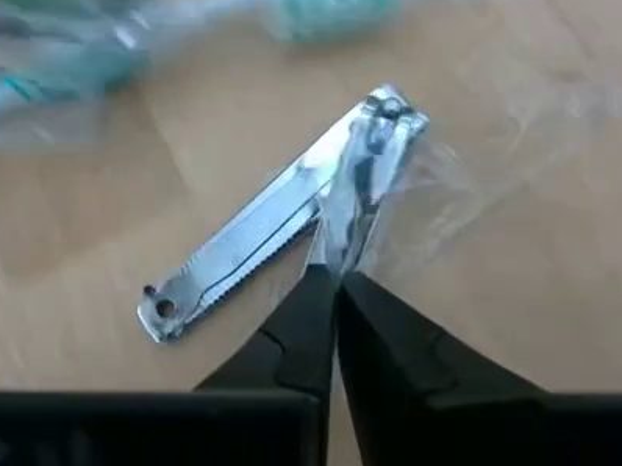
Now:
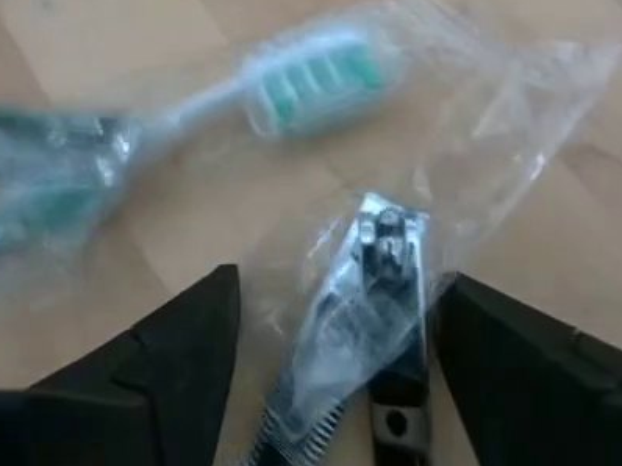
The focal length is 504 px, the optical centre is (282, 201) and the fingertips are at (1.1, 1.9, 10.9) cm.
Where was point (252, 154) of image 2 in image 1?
[263, 54]
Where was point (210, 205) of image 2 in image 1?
[220, 94]
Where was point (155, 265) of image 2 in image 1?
[167, 137]
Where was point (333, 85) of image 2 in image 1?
out of view
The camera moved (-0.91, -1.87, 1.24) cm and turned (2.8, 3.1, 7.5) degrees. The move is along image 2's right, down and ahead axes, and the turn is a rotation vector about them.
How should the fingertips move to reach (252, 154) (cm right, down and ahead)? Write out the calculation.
In image 1: (263, 54)
Lens distortion: small
Corrected for the turn = (263, 54) rotated by (-2.8, -3.1, -7.5) degrees = (219, 85)
Shift in y = 85 − 154 = -69 px
Pixels from centre = 85 − 201 = -116 px
Depth = (focal length × move down − pixels from centre × move ahead) / shift = (504 × (-1.87) − (-116) × 1.24) / (-69) = (-942.48 − (-143.84)) / (-69) = -798.64 / (-69) = 11.6 cm
Right of the camera = (x − centre x) × depth / focal length = (252 − 282) × 11.6 / 504 = -0.7 cm
Down from the camera = (y − centre y) × depth / focal length = (154 − 201) × 11.6 / 504 = -1.1 cm
Offset = (right, down, depth) − fingertips = (-0.7, -1.1, 11.6) − (1.1, 1.9, 10.9) = (-1.8, -3.0, 0.7) cm
Between the fingers? no
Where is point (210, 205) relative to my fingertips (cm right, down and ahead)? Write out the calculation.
In image 1: (220, 94)
Lens distortion: small
Corrected for the turn = (220, 94) rotated by (-2.8, -3.1, -7.5) degrees = (181, 129)
Shift in y = 129 − 205 = -76 px
Pixels from centre = 129 − 201 = -72 px
Depth = (focal length × move down − pixels from centre × move ahead) / shift = (504 × (-1.87) − (-72) × 1.24) / (-76) = (-942.48 − (-89.28)) / (-76) = -853.2 / (-76) = 11.2 cm
Right of the camera = (x − centre x) × depth / focal length = (210 − 282) × 11.2 / 504 = -1.6 cm
Down from the camera = (y − centre y) × depth / focal length = (205 − 201) × 11.2 / 504 = 0.1 cm
Offset = (right, down, depth) − fingertips = (-1.6, 0.1, 11.2) − (1.1, 1.9, 10.9) = (-2.7, -1.8, 0.3) cm
Between the fingers? maybe
